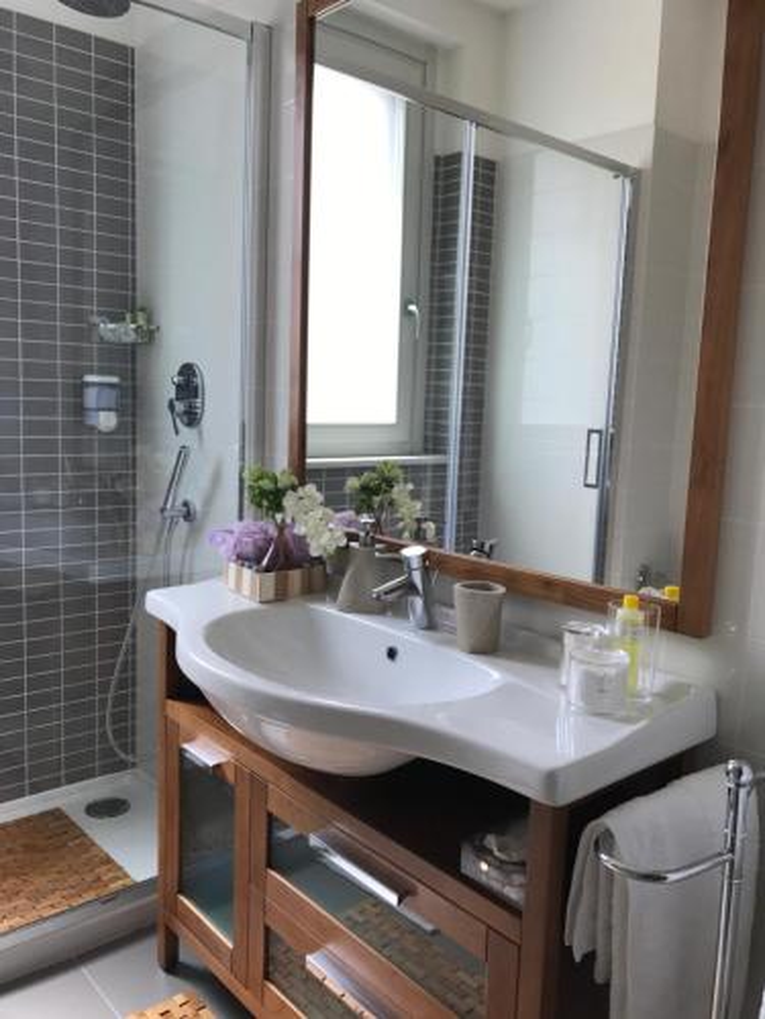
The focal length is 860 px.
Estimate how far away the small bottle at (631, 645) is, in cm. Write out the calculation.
Endpoints: (631, 593), (631, 695)
True size ≈ 15.3 cm
Size in the image = 695 - 593 = 102 px
Distance = focal length * true size / size in the image = 860 * 15.3 / 102 = 129.0 cm
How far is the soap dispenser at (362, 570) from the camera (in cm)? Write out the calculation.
Endpoints: (360, 516), (369, 614)
True size ≈ 19.8 cm
Size in the image = sqrt((369 - 360)^2 + (614 - 516)^2) = 98 px
Distance = focal length * true size / size in the image = 860 * 19.8 / 98 = 173.8 cm
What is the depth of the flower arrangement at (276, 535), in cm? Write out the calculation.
Endpoints: (310, 483), (251, 600)
True size ≈ 28.0 cm
Size in the image = sqrt((310 - 251)^2 + (600 - 483)^2) = 131 px
Distance = focal length * true size / size in the image = 860 * 28.0 / 131 = 183.8 cm
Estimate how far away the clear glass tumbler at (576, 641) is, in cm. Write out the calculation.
Endpoints: (602, 626), (560, 684)
True size ≈ 10.8 cm
Size in the image = sqrt((602 - 560)^2 + (684 - 626)^2) = 72 px
Distance = focal length * true size / size in the image = 860 * 10.8 / 72 = 129.0 cm
